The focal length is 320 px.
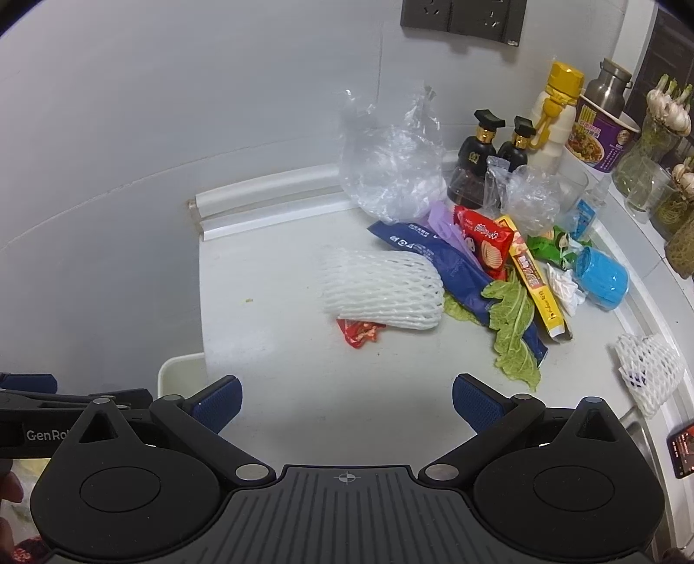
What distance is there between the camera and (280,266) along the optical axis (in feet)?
1.141

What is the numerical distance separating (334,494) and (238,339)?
0.257 m

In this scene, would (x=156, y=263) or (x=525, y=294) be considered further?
(x=156, y=263)

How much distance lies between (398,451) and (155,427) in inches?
8.89

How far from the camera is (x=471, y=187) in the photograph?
1.308 feet

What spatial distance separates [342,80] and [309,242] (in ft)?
0.651

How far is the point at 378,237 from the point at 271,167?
16.1 centimetres

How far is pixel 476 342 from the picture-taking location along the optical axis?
328 mm

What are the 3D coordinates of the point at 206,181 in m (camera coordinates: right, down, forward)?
(-0.182, -0.148, 0.362)

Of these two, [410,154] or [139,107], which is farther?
[410,154]

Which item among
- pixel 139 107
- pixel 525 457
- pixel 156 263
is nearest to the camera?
pixel 525 457

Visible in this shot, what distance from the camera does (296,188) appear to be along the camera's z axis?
1.306 feet

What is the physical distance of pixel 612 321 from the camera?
1.099 ft

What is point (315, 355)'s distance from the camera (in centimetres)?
29.2

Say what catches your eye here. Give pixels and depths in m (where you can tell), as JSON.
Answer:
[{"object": "foam net", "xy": [381, 290]}, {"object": "worktop", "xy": [304, 390], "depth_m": 0.273}]

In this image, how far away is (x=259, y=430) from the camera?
0.252 meters

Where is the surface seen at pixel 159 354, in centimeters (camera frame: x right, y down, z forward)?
(-40.5, 11.6, 59.4)

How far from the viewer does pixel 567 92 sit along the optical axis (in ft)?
0.971
